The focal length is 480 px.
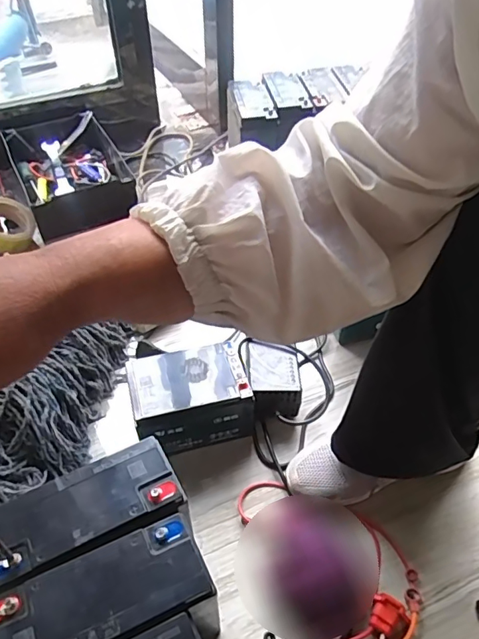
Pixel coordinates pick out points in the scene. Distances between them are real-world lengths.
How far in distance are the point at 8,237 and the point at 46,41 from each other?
1.774m

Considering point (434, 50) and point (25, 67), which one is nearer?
point (434, 50)

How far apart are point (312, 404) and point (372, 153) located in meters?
0.467

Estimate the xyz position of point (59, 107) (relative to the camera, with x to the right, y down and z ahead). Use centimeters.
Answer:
(-43.4, -50.3, 119.7)

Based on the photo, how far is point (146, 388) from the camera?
60.7 cm

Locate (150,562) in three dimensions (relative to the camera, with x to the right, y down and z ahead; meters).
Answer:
(-0.074, 0.203, 0.384)

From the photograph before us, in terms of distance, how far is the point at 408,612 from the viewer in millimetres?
497

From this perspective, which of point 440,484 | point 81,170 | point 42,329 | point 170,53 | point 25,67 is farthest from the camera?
point 25,67

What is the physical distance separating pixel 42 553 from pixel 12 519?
46 millimetres

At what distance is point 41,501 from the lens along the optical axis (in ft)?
1.375

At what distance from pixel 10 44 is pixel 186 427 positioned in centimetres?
183.7

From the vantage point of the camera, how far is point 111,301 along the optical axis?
250 millimetres

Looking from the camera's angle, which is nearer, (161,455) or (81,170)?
(161,455)

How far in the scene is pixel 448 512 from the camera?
1.928ft

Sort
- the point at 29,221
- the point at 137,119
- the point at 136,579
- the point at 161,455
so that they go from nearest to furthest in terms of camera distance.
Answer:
the point at 136,579, the point at 161,455, the point at 29,221, the point at 137,119

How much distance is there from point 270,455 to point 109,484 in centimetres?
26.6

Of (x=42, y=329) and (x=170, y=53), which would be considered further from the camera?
(x=170, y=53)

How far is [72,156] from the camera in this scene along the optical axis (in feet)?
3.728

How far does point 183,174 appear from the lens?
1.131m

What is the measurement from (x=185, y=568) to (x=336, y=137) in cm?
33.7

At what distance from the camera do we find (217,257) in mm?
273

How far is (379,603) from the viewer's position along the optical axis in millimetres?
493

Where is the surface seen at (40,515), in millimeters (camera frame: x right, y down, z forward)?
(-178, 175, 410)
